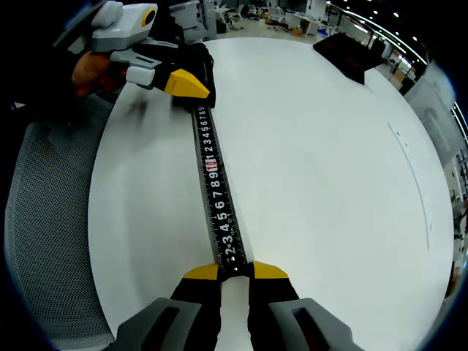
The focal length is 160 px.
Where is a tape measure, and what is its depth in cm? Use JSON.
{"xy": [221, 219], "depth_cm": 11.6}
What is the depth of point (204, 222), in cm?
13.7
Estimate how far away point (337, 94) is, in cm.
20.7
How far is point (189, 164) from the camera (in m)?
0.158
